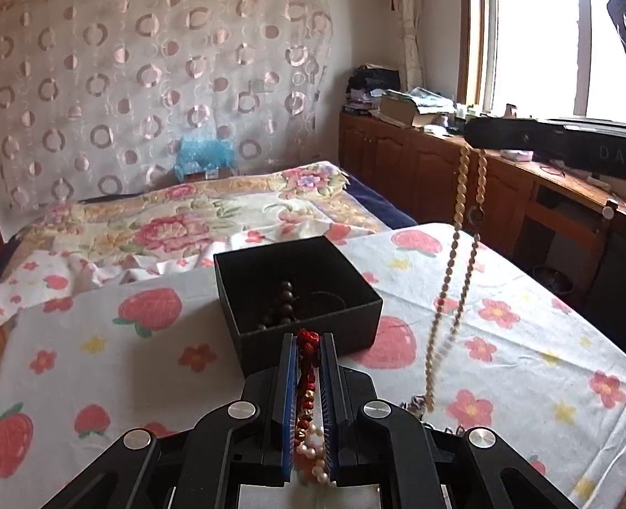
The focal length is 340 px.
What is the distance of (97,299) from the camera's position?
35.0 centimetres

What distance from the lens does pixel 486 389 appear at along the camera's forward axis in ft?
0.867

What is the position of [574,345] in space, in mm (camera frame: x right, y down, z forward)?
(311, 106, 303)

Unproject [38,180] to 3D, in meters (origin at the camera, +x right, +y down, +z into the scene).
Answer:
(-1.691, -0.466, 1.544)

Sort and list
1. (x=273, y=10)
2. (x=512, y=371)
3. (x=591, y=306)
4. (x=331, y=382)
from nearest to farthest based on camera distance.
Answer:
(x=331, y=382) → (x=512, y=371) → (x=591, y=306) → (x=273, y=10)

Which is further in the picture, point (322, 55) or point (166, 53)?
point (322, 55)

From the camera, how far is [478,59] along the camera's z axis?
164.8 cm

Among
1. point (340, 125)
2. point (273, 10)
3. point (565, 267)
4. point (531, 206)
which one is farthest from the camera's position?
point (340, 125)

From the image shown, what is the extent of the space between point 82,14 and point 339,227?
1921mm

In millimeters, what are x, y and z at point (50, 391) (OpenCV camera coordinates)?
(-247, 129, 228)

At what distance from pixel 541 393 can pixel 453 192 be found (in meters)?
1.468

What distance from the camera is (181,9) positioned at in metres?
1.502

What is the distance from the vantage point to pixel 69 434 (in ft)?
0.647

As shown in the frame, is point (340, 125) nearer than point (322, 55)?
No

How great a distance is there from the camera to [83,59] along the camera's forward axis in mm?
1375

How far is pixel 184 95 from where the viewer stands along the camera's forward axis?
5.908ft

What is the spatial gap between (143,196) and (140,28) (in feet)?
3.623

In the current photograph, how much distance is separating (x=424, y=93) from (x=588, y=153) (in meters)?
2.022

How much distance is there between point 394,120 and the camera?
186.0cm

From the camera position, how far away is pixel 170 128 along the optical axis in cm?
186.0

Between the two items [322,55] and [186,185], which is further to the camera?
[322,55]

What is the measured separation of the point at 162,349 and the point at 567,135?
34.8 cm

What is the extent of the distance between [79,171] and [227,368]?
203.0 cm
